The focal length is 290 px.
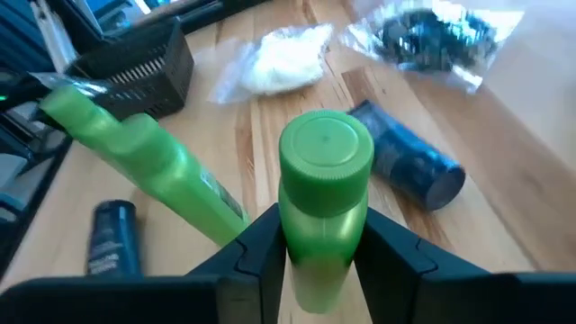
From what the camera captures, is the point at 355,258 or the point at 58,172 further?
the point at 58,172

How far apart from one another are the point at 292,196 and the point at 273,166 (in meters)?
0.149

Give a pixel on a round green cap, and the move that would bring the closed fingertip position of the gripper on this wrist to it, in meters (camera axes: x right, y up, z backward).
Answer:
(324, 193), offset (-0.004, 0.012, 0.046)

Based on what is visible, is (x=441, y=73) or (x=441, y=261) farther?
(x=441, y=73)

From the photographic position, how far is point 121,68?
0.360 metres

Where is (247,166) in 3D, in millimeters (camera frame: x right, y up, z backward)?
(-36, -4, -226)

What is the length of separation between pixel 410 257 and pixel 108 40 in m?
0.514

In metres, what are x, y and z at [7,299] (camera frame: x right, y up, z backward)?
(-0.034, -0.016, -0.034)

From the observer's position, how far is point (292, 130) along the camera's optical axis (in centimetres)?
6.8

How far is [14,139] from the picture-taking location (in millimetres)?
2030

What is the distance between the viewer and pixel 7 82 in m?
0.488

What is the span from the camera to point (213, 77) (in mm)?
325

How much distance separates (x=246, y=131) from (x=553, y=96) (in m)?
0.215

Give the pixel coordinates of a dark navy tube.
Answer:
[409,162]

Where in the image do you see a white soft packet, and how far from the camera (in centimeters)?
(288,54), 25.8 centimeters

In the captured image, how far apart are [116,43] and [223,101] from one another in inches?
7.35

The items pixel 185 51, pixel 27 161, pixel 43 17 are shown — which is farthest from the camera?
pixel 27 161

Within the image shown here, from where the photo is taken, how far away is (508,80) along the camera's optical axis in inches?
7.75

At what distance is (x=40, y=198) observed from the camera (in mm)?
289

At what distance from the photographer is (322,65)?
0.270 meters
